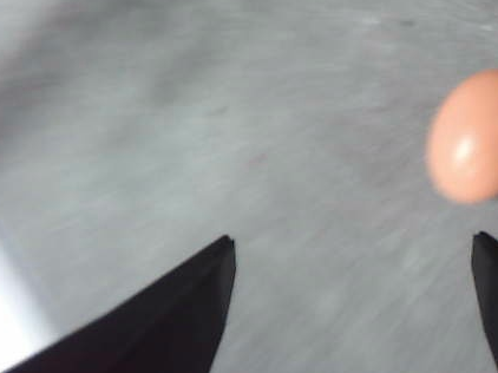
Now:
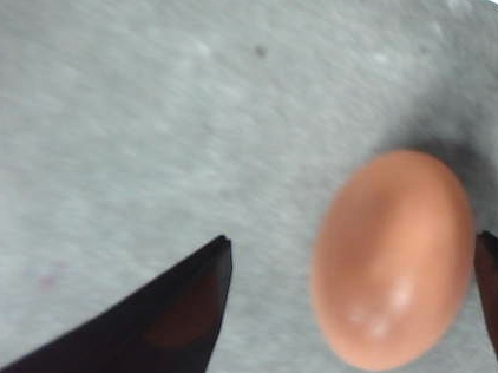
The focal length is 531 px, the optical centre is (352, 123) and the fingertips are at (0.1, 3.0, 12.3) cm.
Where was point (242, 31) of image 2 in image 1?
[399, 11]
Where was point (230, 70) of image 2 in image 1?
[388, 34]
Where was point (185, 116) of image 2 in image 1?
[356, 61]
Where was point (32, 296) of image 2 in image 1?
[248, 167]
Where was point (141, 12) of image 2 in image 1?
out of view
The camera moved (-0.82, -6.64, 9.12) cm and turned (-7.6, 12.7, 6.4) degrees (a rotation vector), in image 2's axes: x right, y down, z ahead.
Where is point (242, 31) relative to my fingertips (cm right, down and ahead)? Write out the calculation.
In image 1: (399, 11)
Lens distortion: small
With the camera's turn undone = (399, 11) rotated by (7.6, -12.7, -6.4) degrees = (263, -65)
Shift in y = -65 − 31 = -96 px
Pixels from centre = -65 − 123 = -188 px
Depth = (focal length × move down − pixels from centre × move ahead) / shift = (531 × (-6.64) − (-188) × 9.12) / (-96) = (-3525.84 − (-1714.56)) / (-96) = -1811.28 / (-96) = 18.9 cm
Right of the camera = (x − centre x) × depth / focal length = (242 − 352) × 18.9 / 531 = -3.9 cm
Down from the camera = (y − centre y) × depth / focal length = (31 − 123) × 18.9 / 531 = -3.3 cm
From the fingertips = (right, down, depth) − fingertips = (-3.9, -3.3, 18.9) − (0.1, 3.0, 12.3) = (-4.0, -6.3, 6.6) cm
Between the fingers? no
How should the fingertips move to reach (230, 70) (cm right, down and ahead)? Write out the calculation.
In image 1: (388, 34)
Lens distortion: small
With the camera's turn undone = (388, 34) rotated by (7.6, -12.7, -6.4) degrees = (254, -39)
Shift in y = -39 − 70 = -109 px
Pixels from centre = -39 − 123 = -162 px
Depth = (focal length × move down − pixels from centre × move ahead) / shift = (531 × (-6.64) − (-162) × 9.12) / (-109) = (-3525.84 − (-1477.44)) / (-109) = -2048.4 / (-109) = 18.8 cm
Right of the camera = (x − centre x) × depth / focal length = (230 − 352) × 18.8 / 531 = -4.3 cm
Down from the camera = (y − centre y) × depth / focal length = (70 − 123) × 18.8 / 531 = -1.9 cm
From the fingertips = (right, down, depth) − fingertips = (-4.3, -1.9, 18.8) − (0.1, 3.0, 12.3) = (-4.4, -4.9, 6.5) cm
Between the fingers? no
